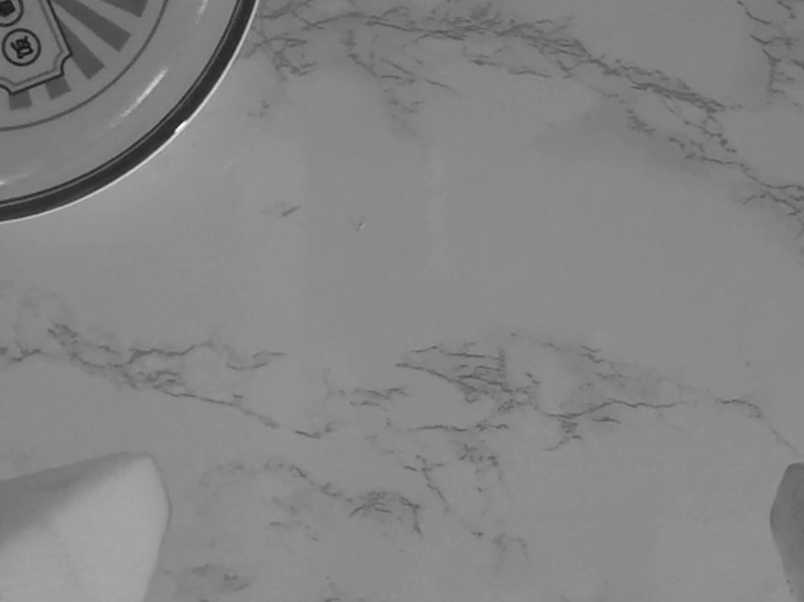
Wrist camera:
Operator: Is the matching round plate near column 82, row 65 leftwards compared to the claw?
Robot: yes
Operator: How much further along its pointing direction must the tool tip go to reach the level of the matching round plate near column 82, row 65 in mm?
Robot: 147
